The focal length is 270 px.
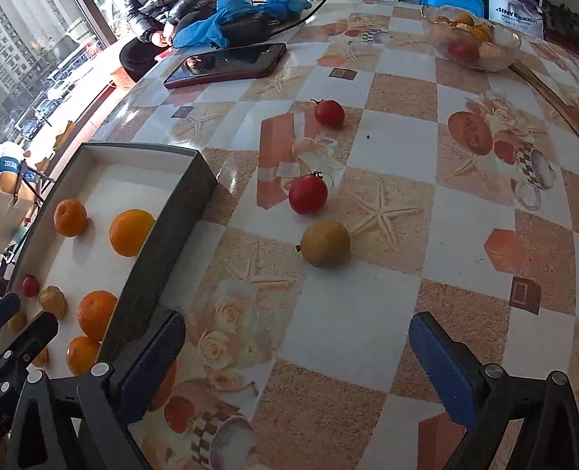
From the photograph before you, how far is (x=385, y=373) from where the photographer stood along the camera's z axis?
119 millimetres

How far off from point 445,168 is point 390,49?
0.18m

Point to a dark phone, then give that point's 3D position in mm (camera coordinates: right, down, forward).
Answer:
(227, 65), at (-75, -202, 271)

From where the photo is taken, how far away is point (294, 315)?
0.14 metres

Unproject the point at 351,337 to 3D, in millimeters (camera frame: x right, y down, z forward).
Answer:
(32, 54, 131)

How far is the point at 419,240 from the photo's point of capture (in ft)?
0.47

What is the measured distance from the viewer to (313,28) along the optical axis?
296 millimetres

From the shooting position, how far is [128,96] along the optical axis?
31.6 centimetres

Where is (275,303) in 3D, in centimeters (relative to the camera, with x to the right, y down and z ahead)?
(-0.8, 3.9, 14.8)

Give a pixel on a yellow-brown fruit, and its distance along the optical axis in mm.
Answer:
(326, 243), 135 mm

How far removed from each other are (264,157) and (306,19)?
0.915 feet

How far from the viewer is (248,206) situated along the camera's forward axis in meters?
0.18

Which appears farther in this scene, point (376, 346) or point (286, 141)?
point (286, 141)

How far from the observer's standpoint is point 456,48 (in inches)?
7.49

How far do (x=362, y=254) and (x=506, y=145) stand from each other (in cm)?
15.8

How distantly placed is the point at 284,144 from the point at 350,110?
0.210 feet

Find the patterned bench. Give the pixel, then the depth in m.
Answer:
(446,216), 0.147 m

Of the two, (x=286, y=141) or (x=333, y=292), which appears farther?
(x=286, y=141)

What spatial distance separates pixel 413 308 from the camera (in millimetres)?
130

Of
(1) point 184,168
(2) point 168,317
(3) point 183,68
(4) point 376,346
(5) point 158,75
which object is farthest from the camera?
(5) point 158,75
